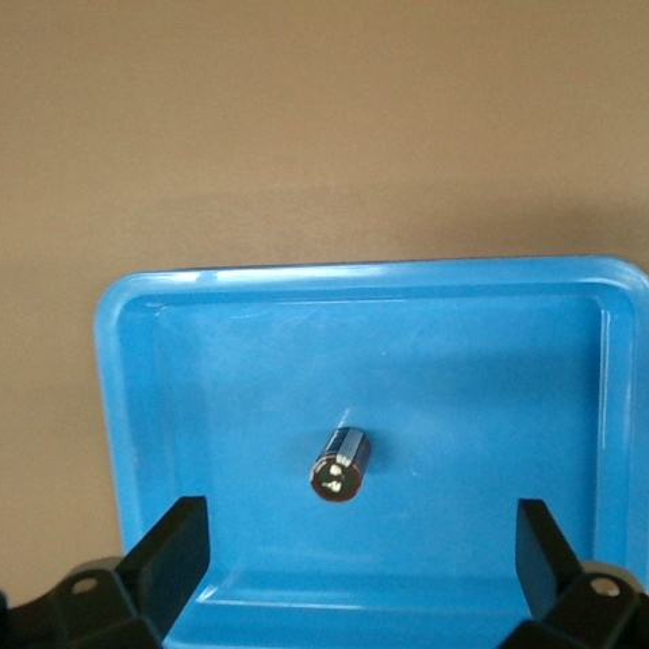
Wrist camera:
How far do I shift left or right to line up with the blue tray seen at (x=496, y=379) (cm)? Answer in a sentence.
The left-right offset of the blue tray seen at (x=496, y=379) with respect to the end effector is 7.4 centimeters to the right.
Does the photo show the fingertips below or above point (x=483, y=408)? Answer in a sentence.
The fingertips appear below point (x=483, y=408) in the photo.
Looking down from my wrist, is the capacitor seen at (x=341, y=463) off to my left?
Yep
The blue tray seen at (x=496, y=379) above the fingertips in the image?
Yep.
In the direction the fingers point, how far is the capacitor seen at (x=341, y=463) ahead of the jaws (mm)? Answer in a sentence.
The forward distance from the fingertips along the tool axis to the capacitor seen at (x=341, y=463) is 132 millimeters.
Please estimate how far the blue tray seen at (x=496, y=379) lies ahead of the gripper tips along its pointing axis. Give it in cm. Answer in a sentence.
Projected onto the approach axis, the distance from the fingertips to the blue tray seen at (x=496, y=379) comes to 16.9 centimeters.
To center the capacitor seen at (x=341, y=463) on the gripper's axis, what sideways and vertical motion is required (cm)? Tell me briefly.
Shift 2.0 centimeters to the left and 2.5 centimeters down.
